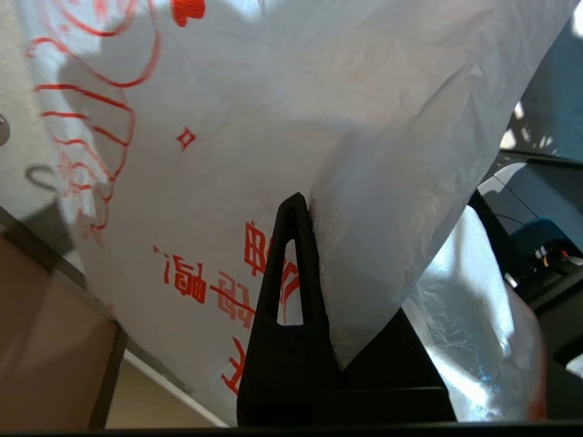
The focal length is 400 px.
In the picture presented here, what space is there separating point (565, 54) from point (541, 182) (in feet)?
1.13

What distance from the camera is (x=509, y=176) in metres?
0.45

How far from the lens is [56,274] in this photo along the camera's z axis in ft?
2.08

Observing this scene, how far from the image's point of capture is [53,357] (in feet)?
1.72

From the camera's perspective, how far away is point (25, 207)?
1.967ft

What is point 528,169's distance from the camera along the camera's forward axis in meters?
0.45

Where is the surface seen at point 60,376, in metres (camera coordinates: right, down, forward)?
(-0.314, 0.214, 0.515)

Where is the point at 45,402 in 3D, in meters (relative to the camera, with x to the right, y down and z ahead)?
(-0.306, 0.228, 0.469)

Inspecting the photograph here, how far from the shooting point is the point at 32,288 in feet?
1.88

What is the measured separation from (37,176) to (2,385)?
0.30 meters

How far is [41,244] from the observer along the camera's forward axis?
62.7 centimetres

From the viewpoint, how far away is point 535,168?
45.2 centimetres

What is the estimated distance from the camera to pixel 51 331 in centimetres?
55.2

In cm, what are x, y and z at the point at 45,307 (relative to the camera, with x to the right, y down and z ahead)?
(-37.0, 13.4, 57.0)
